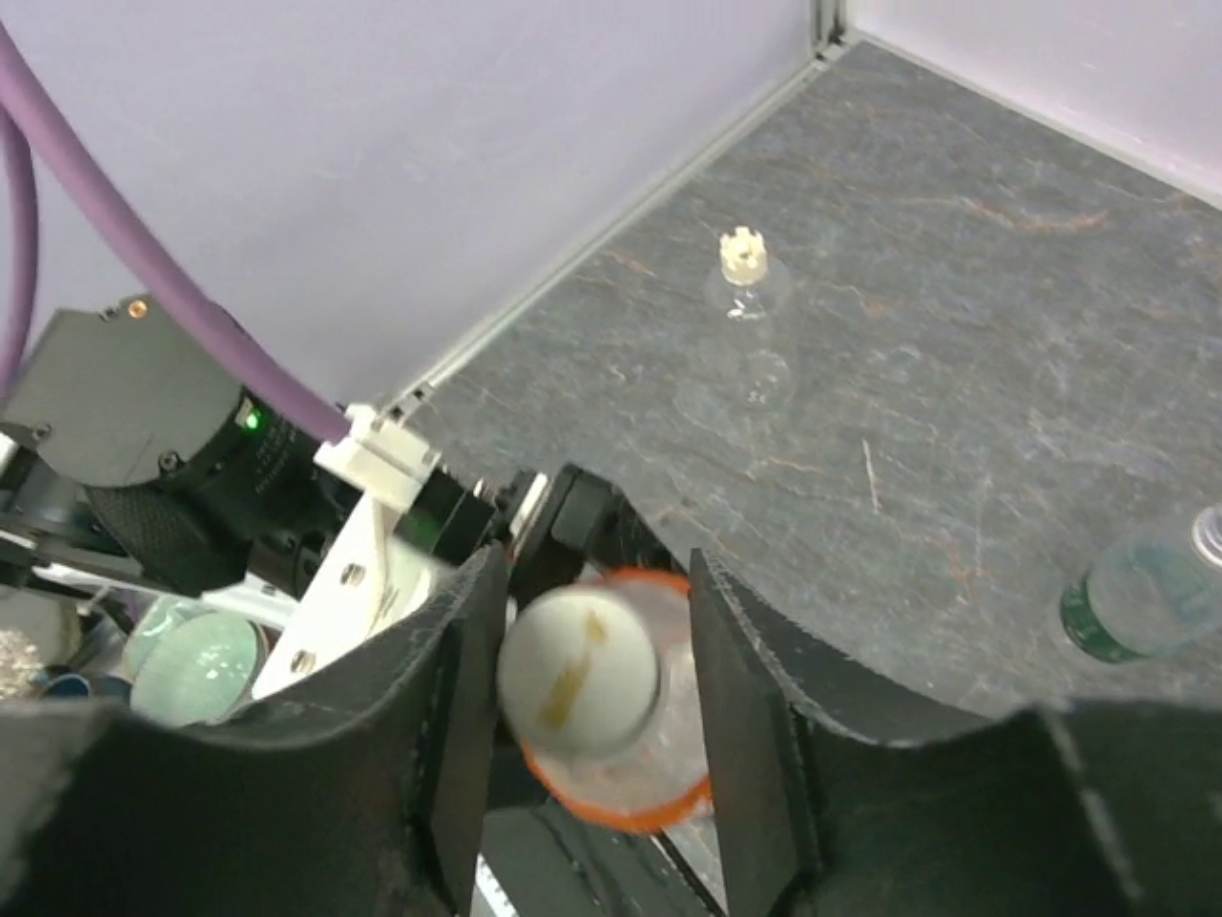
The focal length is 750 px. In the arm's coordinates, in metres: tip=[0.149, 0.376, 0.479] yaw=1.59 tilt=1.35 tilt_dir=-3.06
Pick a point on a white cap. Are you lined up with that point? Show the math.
White cap: pixel (579, 667)
Where the gripper would land if lowered vertically: (634, 607)
Error right in the image ≈ -0.004 m
Error up in the image ≈ -0.019 m
Image right, in the arm's axes = (cos(yaw), sin(yaw)) = (cos(1.59), sin(1.59)) = (-0.019, 1.000)
Image up, in the arm's axes = (-sin(yaw), cos(yaw)) = (-1.000, -0.019)
Move = error right × image right + error up × image up = -0.004 × (-0.019, 1.000) + (-0.019) × (-1.000, -0.019) = (0.019, -0.004) m
Target = tip + move = (0.149, 0.376) + (0.019, -0.004) = (0.168, 0.372) m
Length of the move = √(0.019² + (-0.004)²) = 0.019 m
Lined up (within 0.02 m)? 0.019 < 0.02, so yes
